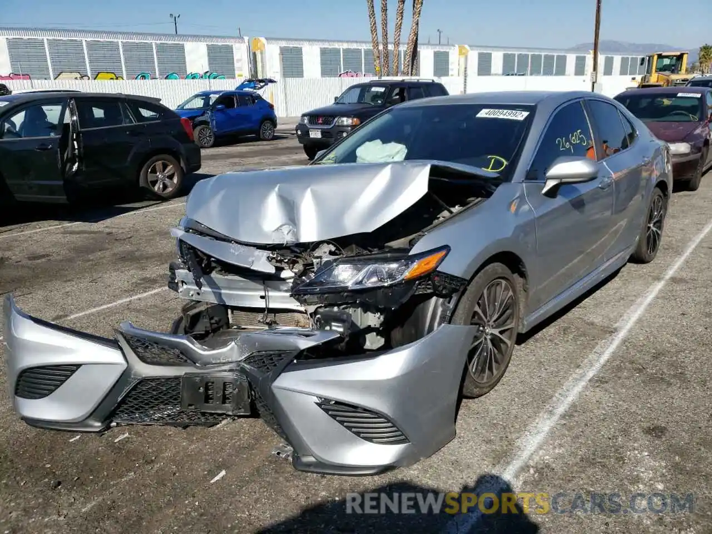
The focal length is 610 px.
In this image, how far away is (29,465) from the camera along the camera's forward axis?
2994 millimetres

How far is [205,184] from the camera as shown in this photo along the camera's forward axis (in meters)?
3.58

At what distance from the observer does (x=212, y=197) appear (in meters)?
3.37

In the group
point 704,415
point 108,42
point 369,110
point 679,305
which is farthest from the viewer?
point 108,42

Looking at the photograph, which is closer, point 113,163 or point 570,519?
point 570,519

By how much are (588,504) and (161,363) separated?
1.99 m

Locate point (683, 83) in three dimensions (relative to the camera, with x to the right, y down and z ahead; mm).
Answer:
(14370, -8032, 26578)

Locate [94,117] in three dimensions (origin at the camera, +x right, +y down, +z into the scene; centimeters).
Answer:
(-392, -224, 911)

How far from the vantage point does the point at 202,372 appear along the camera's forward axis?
8.85 feet

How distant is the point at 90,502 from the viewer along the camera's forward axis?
2725mm

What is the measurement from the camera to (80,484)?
2.84m

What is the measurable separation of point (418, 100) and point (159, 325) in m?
2.68

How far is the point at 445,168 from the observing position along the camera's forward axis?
325cm

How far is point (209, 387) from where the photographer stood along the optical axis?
269 centimetres

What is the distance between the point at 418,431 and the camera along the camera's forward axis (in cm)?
260

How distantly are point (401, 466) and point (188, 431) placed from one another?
130cm

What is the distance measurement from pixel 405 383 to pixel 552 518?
845mm

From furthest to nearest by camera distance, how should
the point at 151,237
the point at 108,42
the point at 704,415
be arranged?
the point at 108,42 → the point at 151,237 → the point at 704,415

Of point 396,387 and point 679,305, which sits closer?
point 396,387

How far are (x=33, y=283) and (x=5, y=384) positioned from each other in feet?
8.03

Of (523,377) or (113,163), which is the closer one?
(523,377)

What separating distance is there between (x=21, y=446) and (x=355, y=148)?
2970 millimetres

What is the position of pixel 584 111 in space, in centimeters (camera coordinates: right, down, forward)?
(172, -117, 457)
